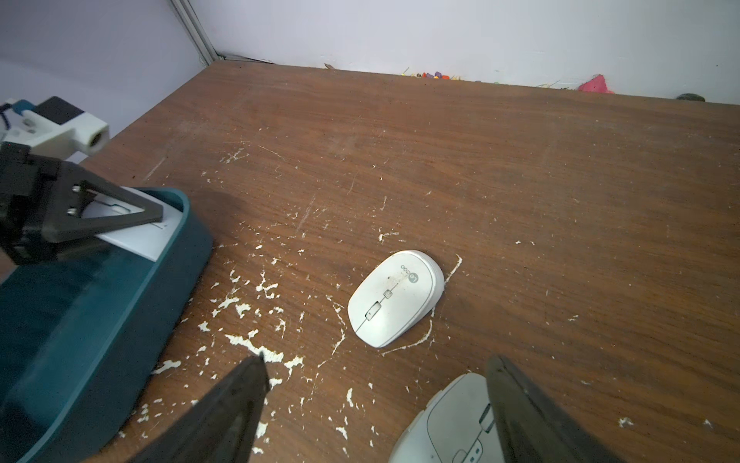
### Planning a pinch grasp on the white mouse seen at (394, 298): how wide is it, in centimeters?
It's about 6.0 cm across.

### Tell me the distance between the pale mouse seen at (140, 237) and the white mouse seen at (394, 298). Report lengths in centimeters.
Approximately 25.2 cm.

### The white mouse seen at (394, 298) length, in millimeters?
close to 96 mm

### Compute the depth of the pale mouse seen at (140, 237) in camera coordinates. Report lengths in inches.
Maybe 9.9 in.

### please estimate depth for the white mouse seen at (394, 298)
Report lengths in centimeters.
Looks like 23.6 cm.

